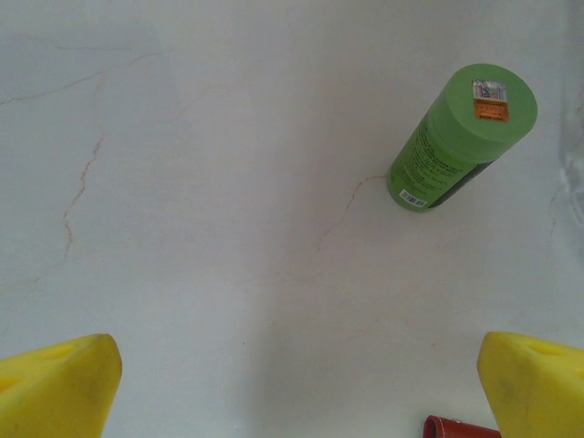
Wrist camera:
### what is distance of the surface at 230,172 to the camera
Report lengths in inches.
11 inches.

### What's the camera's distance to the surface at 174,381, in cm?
23 centimetres.

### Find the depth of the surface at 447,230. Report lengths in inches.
11 inches.

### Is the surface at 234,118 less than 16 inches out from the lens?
Yes.

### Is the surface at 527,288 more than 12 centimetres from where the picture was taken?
Yes.

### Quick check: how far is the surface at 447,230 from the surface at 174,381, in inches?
9 inches.

